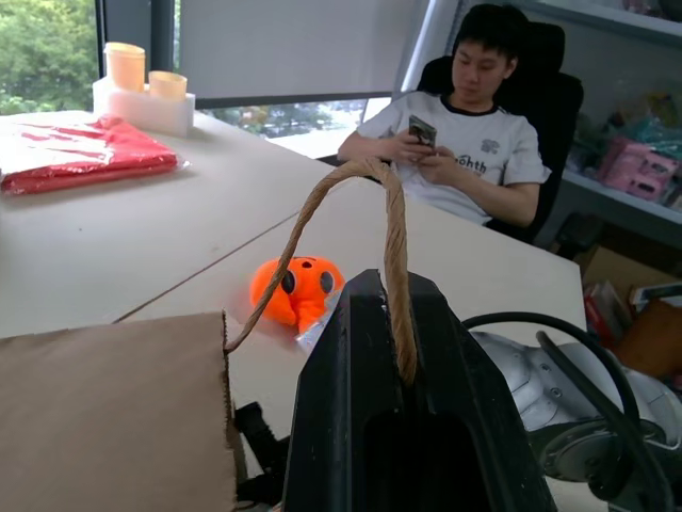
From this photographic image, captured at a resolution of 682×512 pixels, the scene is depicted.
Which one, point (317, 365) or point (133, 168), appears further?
point (133, 168)

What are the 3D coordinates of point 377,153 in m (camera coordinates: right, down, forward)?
(0.100, -0.275, 1.113)

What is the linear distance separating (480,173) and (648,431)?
39.10 inches

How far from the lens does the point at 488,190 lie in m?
1.03

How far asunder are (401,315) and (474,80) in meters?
1.12

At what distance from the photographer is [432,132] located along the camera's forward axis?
0.98m

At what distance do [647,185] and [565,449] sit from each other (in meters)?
1.45

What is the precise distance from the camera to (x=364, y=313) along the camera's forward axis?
0.230 feet

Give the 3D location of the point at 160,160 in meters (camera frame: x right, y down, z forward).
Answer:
(-0.235, -0.127, 0.549)

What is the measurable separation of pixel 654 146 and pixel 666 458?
4.743 ft

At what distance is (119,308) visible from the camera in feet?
1.10

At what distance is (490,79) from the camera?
1051 millimetres

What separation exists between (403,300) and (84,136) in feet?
1.95

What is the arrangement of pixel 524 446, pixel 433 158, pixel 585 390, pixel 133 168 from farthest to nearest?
pixel 433 158 > pixel 133 168 > pixel 585 390 > pixel 524 446

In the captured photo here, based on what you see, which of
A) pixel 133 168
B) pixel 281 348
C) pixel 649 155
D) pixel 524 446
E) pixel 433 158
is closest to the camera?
pixel 524 446

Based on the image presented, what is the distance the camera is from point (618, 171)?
1329mm

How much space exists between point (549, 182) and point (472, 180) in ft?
1.08

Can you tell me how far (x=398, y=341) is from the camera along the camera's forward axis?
2.57 inches

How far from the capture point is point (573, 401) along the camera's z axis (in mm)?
200

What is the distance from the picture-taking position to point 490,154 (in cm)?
110.5

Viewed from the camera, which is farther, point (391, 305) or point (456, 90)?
point (456, 90)

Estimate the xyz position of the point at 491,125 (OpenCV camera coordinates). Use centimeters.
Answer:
(40.3, -35.0, 111.1)

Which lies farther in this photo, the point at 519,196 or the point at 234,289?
the point at 519,196
